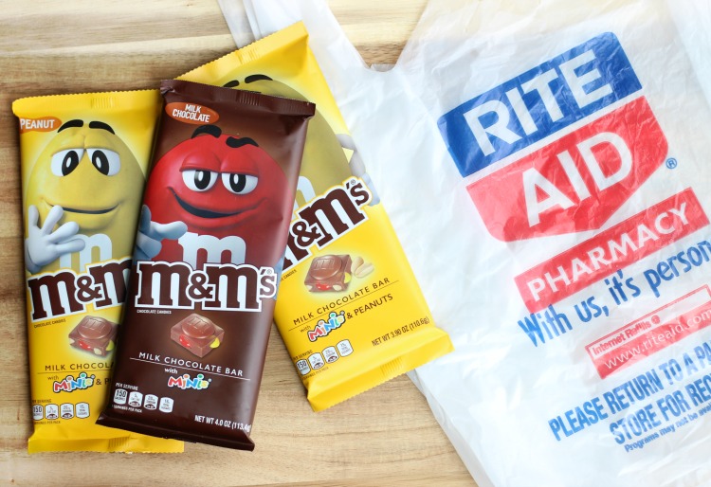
Q: So how far away from us is the yellow m&m's candy bar wrapper at (81, 255) in this picture, in mm? Just the number.
A: 427
Q: Checking: how far is the brown chocolate packaging from my camera right now, in mm? Just the number.
A: 418
Q: Where along the depth axis is the point at (631, 257), counting from the camera, in mm? Just the number.
A: 433
Q: Say whether the point at (8, 301) is located less than 200 millimeters from the camera that shot this. Write 1 for yes and 0 for no.
A: 0
Q: How far off is the point at (461, 398) from whoever took this picture, in mm? Just the number.
A: 438
